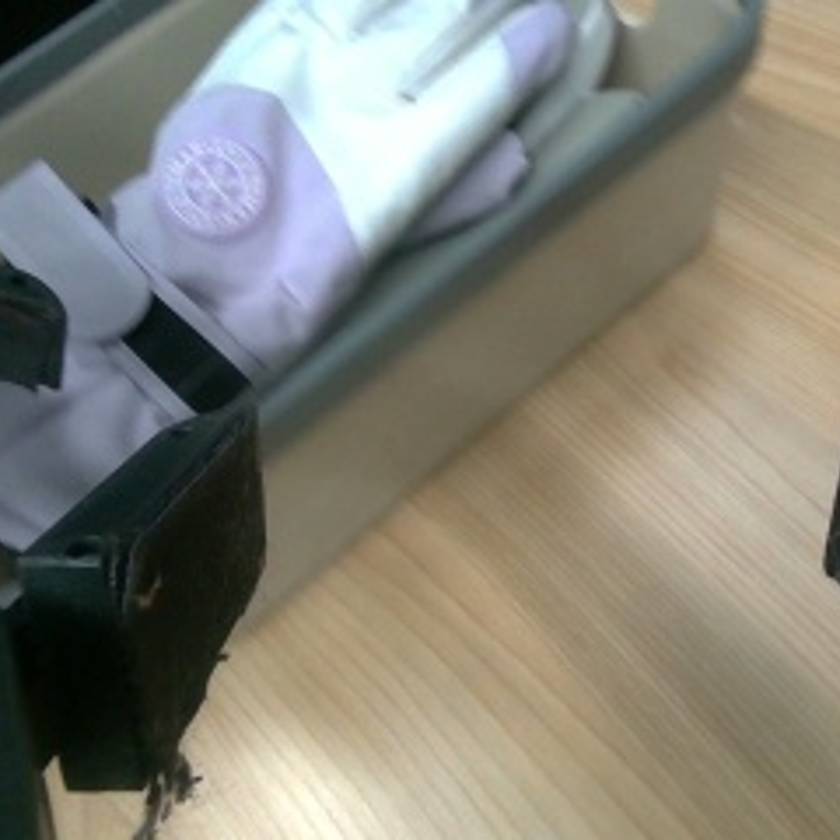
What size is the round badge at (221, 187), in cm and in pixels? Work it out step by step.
Actual size ≈ 2.8 cm
Opposite edges: (162, 187), (264, 187)
Size in pixels = 264 − 162 = 102 px
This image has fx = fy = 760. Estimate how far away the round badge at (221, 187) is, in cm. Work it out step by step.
Distance from the camera = focal length × actual size ÷ size in pixels = 760 × 2.8 ÷ 102 = 20.9 cm
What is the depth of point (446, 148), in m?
0.216
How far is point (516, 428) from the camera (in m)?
0.252
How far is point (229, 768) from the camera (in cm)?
22.0
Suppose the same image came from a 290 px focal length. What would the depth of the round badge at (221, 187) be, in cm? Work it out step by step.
Distance from the camera = focal length × actual size ÷ size in pixels = 290 × 2.8 ÷ 102 = 8.0 cm
